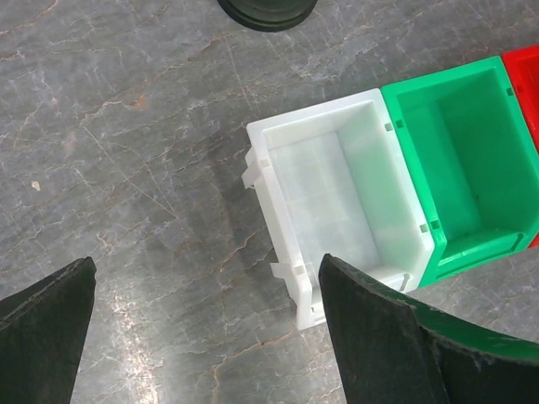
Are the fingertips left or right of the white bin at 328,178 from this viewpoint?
left
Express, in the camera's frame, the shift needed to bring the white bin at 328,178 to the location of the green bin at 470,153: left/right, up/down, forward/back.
14.5 cm to the right, 2.6 cm up, 0.2 cm back
